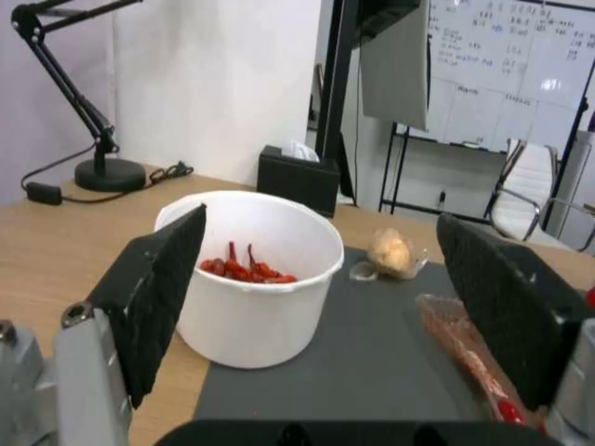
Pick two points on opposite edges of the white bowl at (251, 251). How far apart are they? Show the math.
Actual size ≈ 22.1 cm
Opposite edges: (238, 191), (277, 363)
Size in pixels = √((277 - 238)² + (363 - 191)²) = 176 px
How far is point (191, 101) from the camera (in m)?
0.829
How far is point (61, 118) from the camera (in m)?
0.816
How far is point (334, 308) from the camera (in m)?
0.447
